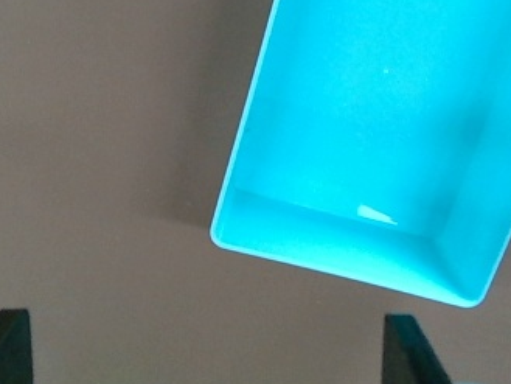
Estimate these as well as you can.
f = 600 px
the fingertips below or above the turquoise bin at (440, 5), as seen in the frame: below
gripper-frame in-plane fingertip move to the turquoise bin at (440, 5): right by 18 cm / up by 11 cm
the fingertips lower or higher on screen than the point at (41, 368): higher
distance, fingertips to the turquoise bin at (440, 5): 44 cm
